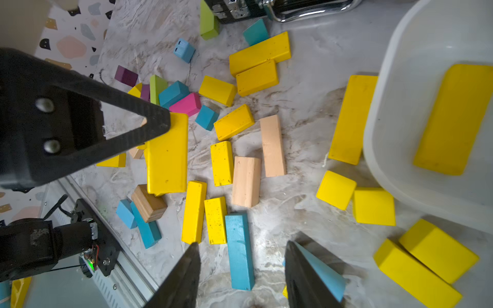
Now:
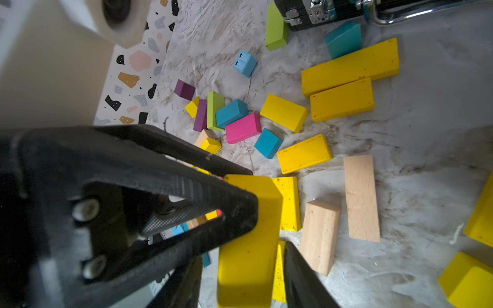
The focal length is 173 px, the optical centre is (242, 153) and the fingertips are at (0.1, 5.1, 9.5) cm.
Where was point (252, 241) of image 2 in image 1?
[169, 142]
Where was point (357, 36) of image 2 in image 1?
[263, 29]
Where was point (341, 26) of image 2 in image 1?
[255, 22]
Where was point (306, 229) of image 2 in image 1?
[236, 176]
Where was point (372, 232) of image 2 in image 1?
[279, 169]
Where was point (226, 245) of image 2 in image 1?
[150, 143]
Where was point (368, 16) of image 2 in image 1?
[269, 15]
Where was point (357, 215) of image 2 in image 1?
[269, 160]
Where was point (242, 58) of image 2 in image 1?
[181, 45]
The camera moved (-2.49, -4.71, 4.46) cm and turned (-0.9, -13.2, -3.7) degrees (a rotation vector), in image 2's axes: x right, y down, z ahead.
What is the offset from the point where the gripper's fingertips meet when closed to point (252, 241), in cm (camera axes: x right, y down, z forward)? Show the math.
Same point in image 1: (169, 142)
Lens distortion: small
Without the rotation = (169, 142) rotated by (0.9, 13.2, 3.7) degrees = (213, 137)
Disparity in y = 137 - 241 = -104 px
Pixels from centre = 137 - 153 = -16 px
Depth = (focal length × move down - pixels from centre × move ahead) / disparity = (173 × (-4.71) - (-16) × 4.46) / (-104) = (-814.83 - (-71.36)) / (-104) = -743.47 / (-104) = 7.1 cm
Right of the camera ≈ 0.4 cm
Down from the camera ≈ 3.4 cm
From the fingertips = (right, down, depth) - fingertips = (0.4, 3.4, 7.1) - (0.1, 5.1, 9.5) = (0.3, -1.7, -2.4) cm
Between the fingers? no
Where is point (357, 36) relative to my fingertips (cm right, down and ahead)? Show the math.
Same point in image 1: (263, 29)
Lens distortion: small
Without the rotation = (263, 29) rotated by (0.9, 13.2, 3.7) degrees = (315, 20)
Disparity in x = 315 - 357 = -42 px
Pixels from centre = 315 - 242 = 73 px
Depth = (focal length × move right - pixels from centre × move ahead) / disparity = (173 × (-2.49) - 73 × 4.46) / (-42) = (-430.77 - 325.58) / (-42) = -756.35 / (-42) = 18.0 cm
Right of the camera ≈ 12.0 cm
Down from the camera ≈ -11.3 cm
From the fingertips = (right, down, depth) - fingertips = (12.0, -11.3, 18.0) - (0.1, 5.1, 9.5) = (11.9, -16.4, 8.5) cm
Between the fingers? no
